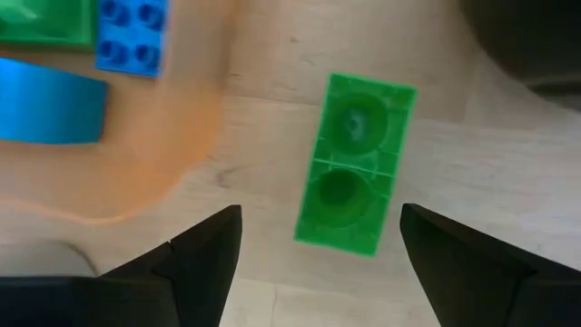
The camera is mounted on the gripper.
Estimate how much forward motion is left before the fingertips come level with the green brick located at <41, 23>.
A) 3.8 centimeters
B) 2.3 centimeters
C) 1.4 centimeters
A
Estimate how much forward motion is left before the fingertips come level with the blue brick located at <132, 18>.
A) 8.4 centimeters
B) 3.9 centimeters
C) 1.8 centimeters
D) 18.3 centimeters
B
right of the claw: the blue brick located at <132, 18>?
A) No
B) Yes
A
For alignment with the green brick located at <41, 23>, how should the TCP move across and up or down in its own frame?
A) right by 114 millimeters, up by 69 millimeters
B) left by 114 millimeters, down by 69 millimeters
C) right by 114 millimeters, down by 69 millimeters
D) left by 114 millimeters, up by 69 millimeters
D
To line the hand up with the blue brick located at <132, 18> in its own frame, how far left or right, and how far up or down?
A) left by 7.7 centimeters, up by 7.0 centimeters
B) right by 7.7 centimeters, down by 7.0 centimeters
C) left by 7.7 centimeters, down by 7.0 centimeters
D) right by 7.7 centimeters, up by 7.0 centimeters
A
